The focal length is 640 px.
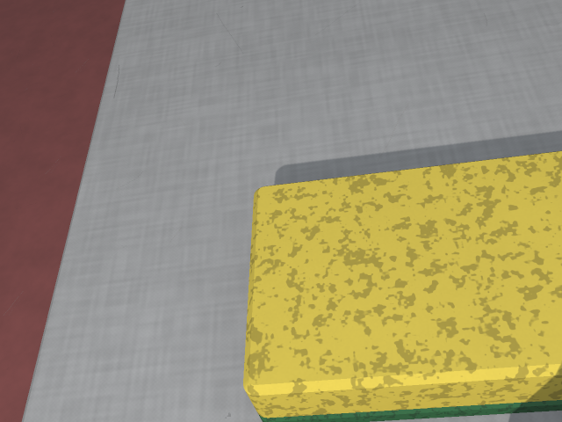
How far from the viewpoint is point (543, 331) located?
15.9 cm

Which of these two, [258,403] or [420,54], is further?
[420,54]

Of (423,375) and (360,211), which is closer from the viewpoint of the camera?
(423,375)

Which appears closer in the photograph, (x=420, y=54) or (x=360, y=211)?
(x=360, y=211)

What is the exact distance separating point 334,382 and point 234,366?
0.149ft

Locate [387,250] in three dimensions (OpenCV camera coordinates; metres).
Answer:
(0.031, 0.011, 0.183)

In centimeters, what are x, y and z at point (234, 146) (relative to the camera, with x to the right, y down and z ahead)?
(-1.9, -2.6, 25.9)

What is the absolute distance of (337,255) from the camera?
7.28 inches

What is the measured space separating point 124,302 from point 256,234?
0.190 ft

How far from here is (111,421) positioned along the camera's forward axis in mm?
193

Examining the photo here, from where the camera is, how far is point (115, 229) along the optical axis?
0.24 m

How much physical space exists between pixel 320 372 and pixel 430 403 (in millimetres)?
31

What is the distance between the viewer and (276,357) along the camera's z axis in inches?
6.62

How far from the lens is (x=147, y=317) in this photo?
0.703 ft

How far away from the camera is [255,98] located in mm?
276

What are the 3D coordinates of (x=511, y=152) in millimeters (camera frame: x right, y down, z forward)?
(83, -21, 229)

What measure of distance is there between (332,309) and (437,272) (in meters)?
0.03

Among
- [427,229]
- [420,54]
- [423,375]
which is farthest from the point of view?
[420,54]

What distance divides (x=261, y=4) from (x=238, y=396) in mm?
207

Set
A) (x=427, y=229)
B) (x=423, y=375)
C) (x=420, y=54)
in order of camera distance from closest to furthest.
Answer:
1. (x=423, y=375)
2. (x=427, y=229)
3. (x=420, y=54)

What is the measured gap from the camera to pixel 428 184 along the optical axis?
195 millimetres

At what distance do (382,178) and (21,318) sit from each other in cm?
115.1

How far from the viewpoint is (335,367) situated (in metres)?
0.16
